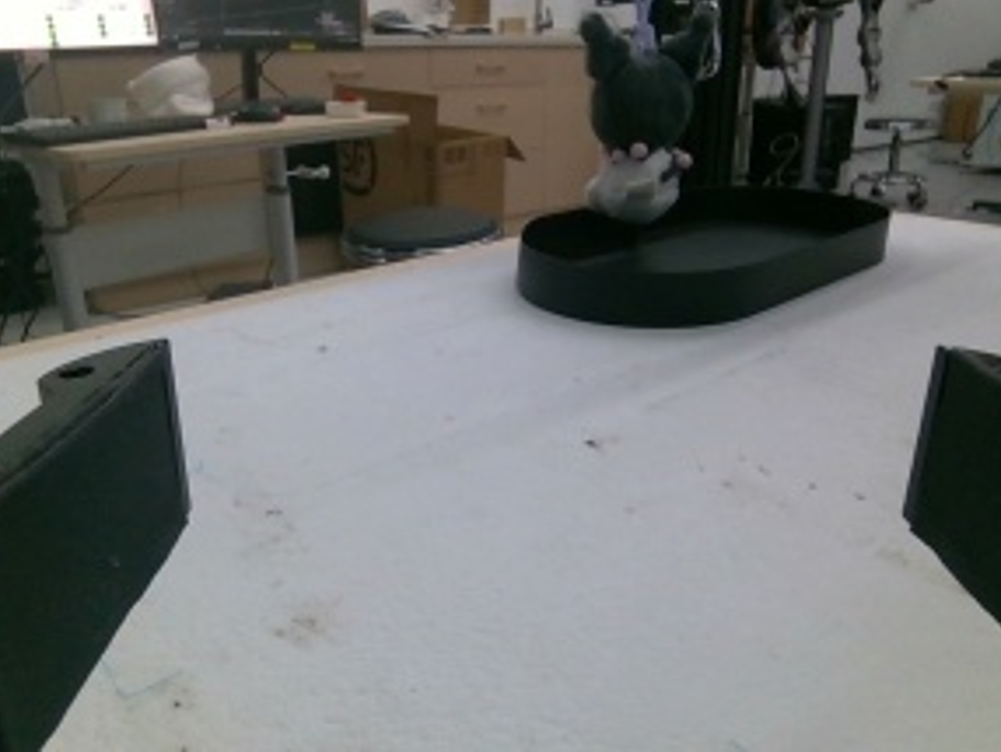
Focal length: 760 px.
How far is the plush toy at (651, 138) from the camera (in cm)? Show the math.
Real span ~ 10.8 cm
Edge pixels: (649, 51), (653, 219)
Span in pixels = sqrt((653 - 649)**2 + (219 - 51)**2) = 168 px
Depth = focal length * real span / span in pixels = 760 * 10.8 / 168 = 48.9 cm
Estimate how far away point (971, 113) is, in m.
4.302
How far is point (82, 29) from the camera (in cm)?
155.8
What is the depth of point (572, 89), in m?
3.189
